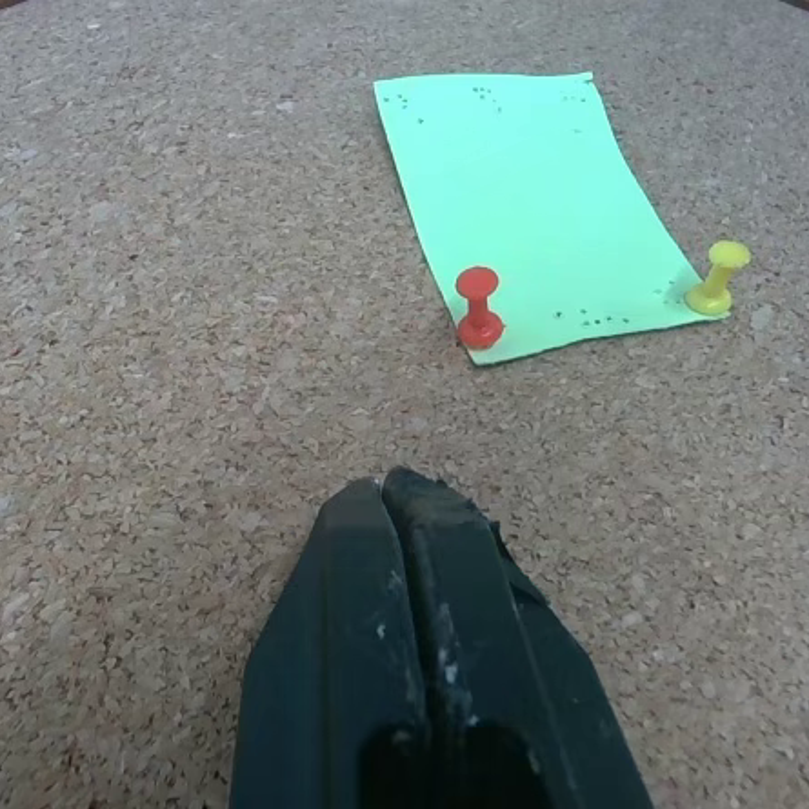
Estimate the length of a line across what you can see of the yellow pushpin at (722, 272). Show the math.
Real size: about 1.3 cm
Opposite edges: (702, 313), (737, 243)
Apparent size = sqrt((737 - 702)^2 + (313 - 243)^2) = 78 px
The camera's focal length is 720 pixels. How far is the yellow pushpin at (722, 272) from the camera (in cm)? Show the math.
Depth = focal length * real size / apparent size = 720 * 1.3 / 78 = 12.0 cm
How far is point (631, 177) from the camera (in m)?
0.158
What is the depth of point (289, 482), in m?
0.107
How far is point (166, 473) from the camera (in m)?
0.106
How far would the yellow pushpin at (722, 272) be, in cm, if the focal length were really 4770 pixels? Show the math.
Depth = focal length * real size / apparent size = 4770 * 1.3 / 78 = 79.5 cm
